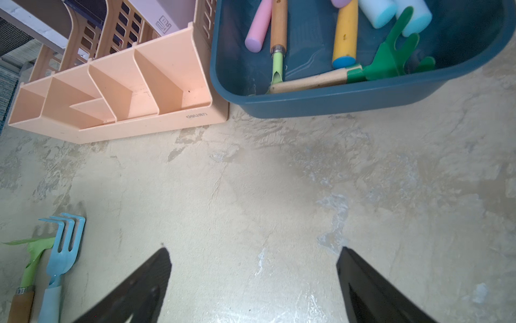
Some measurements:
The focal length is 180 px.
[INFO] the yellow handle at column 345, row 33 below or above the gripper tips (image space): above
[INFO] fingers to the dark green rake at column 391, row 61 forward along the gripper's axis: 173mm
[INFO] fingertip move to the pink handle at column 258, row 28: right: 2mm; up: 130mm; forward: 250mm
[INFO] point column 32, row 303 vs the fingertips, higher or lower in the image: lower
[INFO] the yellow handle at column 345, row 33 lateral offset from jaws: right: 102mm
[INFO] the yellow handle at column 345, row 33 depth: 209mm
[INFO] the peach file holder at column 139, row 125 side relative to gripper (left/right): left
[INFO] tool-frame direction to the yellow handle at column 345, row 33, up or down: up
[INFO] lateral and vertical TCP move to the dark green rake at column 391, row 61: right: 155mm; up: 90mm
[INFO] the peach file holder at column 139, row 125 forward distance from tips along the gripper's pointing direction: 203mm
